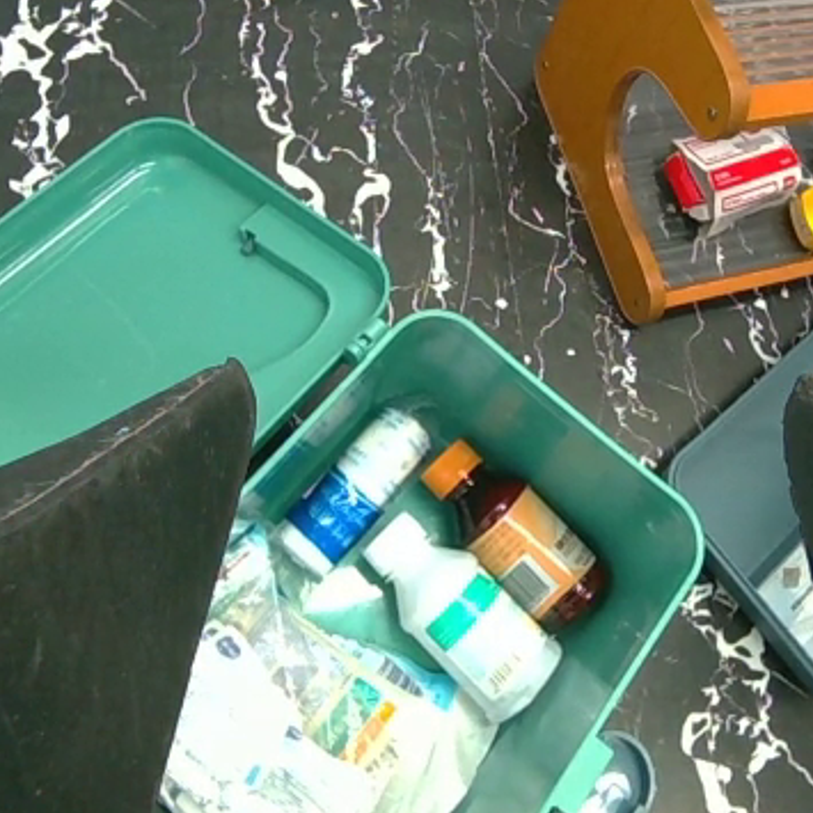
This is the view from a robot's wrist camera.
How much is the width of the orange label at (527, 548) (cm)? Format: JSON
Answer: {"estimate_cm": 4.4}
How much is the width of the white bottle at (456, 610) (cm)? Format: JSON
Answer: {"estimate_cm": 4.2}
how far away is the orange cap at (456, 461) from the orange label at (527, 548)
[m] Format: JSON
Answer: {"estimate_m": 0.053}
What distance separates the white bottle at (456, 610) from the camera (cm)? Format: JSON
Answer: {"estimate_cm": 39.9}
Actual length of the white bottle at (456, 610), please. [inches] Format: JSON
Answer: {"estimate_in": 3.9}
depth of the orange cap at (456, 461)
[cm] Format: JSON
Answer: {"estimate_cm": 43.4}
